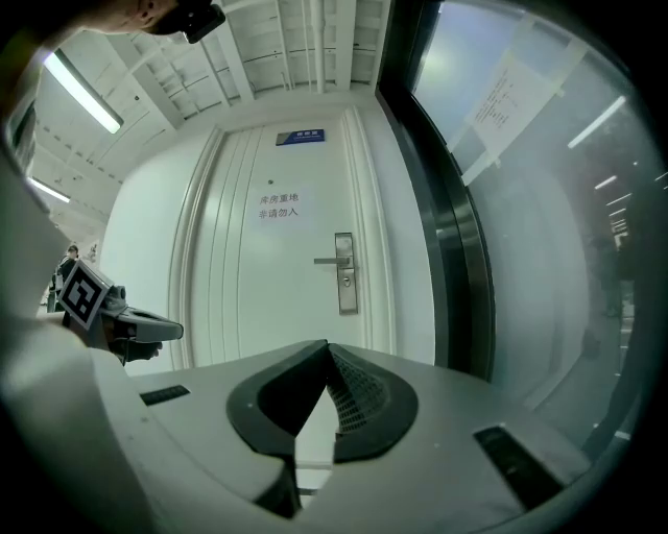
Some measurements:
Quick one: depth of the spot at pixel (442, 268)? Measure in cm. The distance between the lens and the spot at pixel (442, 268) is 54.4 centimeters.
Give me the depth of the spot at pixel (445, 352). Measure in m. The depth of the spot at pixel (445, 352) is 0.490 meters.
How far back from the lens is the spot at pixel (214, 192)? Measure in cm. The estimated depth of the spot at pixel (214, 192) from the camera is 71.6 centimeters.
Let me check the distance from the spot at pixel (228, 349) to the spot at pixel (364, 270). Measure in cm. The distance of the spot at pixel (228, 349) from the spot at pixel (364, 270) is about 67.8 centimeters.
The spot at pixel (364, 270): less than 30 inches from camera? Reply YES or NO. YES
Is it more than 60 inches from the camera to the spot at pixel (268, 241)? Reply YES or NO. NO
